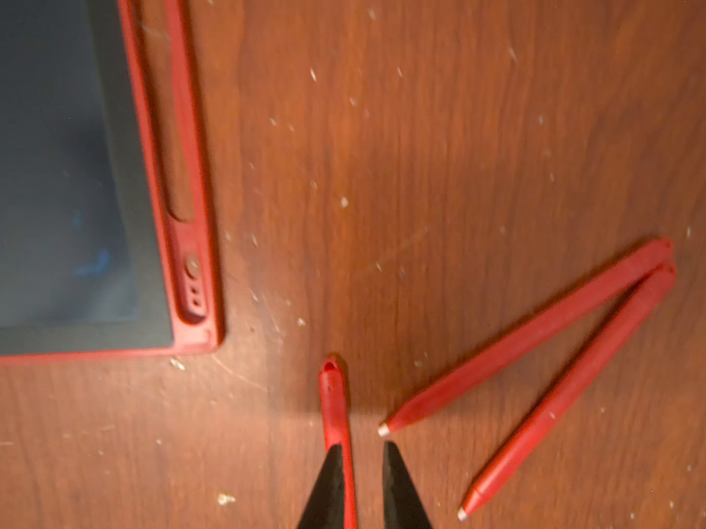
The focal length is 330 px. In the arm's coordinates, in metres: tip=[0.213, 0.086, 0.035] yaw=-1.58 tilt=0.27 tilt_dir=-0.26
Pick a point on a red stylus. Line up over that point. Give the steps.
Red stylus: pixel (335, 405)
Spot straight below the gripper: (365, 411)
Error right in the picture ≈ -0.011 m
Error up in the picture ≈ 0.005 m
Picture right, in the arm's axes = (cos(yaw), sin(yaw)) = (cos(-1.58), sin(-1.58)) = (-0.009, -1.000)
Picture up, in the arm's axes = (-sin(yaw), cos(yaw)) = (1.000, -0.009)
Move = error right × picture right + error up × picture up = -0.011 × (-0.009, -1.000) + 0.005 × (1.000, -0.009) = (0.005, 0.011) m
Target = tip + move = (0.213, 0.086) + (0.005, 0.011) = (0.218, 0.097) m
Distance to move = √(0.005² + 0.011²) = 0.012 m
Already lined up (within 0.02 m)? 0.012 < 0.02, so yes
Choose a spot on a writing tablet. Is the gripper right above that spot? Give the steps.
Writing tablet: pixel (15, 167)
Spot straight below the gripper: (365, 411)
Error right in the picture ≈ -0.105 m
Error up in the picture ≈ 0.079 m
Picture right, in the arm's axes = (cos(yaw), sin(yaw)) = (cos(-1.58), sin(-1.58)) = (-0.009, -1.000)
Picture up, in the arm's axes = (-sin(yaw), cos(yaw)) = (1.000, -0.009)
Move = error right × picture right + error up × picture up = -0.105 × (-0.009, -1.000) + 0.079 × (1.000, -0.009) = (0.080, 0.104) m
Target = tip + move = (0.213, 0.086) + (0.080, 0.104) = (0.293, 0.190) m
Distance to move = √(0.080² + 0.104²) = 0.131 m
Lined up (within 0.02 m)? 0.131 ≥ 0.02, so no
